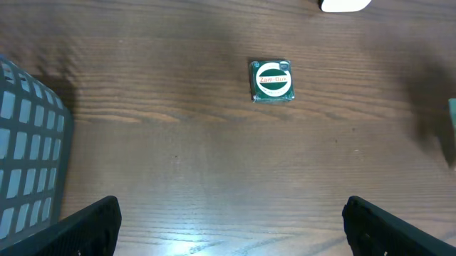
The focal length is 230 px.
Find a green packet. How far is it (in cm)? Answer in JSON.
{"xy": [271, 81], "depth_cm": 36.1}
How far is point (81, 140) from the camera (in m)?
0.345
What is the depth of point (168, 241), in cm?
33.4
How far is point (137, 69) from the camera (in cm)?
37.0
